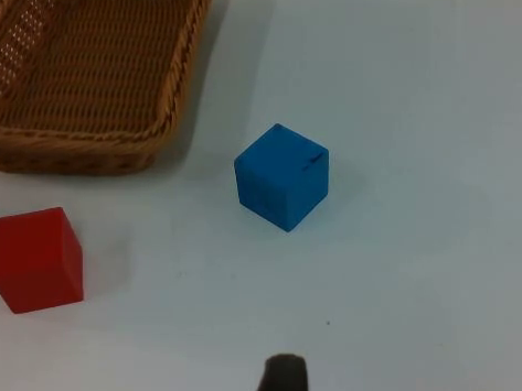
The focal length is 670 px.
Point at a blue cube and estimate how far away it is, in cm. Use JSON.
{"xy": [283, 175], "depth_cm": 46.8}
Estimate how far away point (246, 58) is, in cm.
63.4
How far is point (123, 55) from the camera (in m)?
0.630
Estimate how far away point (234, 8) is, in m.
0.690
